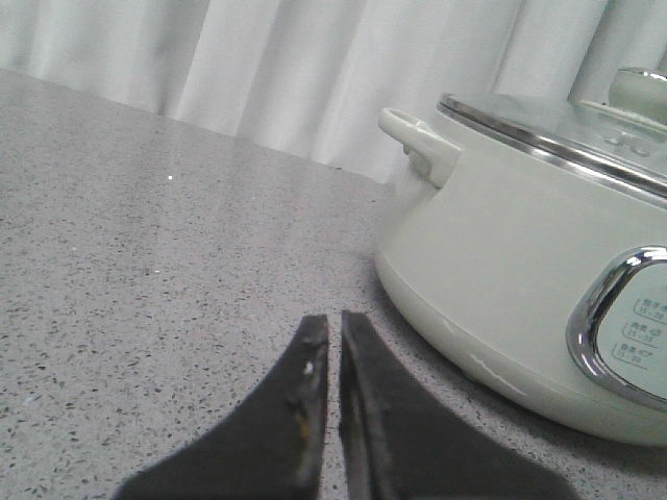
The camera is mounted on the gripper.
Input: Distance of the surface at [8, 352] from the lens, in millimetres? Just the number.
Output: 210
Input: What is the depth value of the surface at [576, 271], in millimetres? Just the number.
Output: 244
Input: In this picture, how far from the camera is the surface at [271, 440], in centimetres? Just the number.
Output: 6.4
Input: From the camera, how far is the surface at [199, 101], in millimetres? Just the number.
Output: 622
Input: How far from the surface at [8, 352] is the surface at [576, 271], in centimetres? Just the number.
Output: 25.0
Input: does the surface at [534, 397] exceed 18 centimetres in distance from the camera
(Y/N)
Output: Y
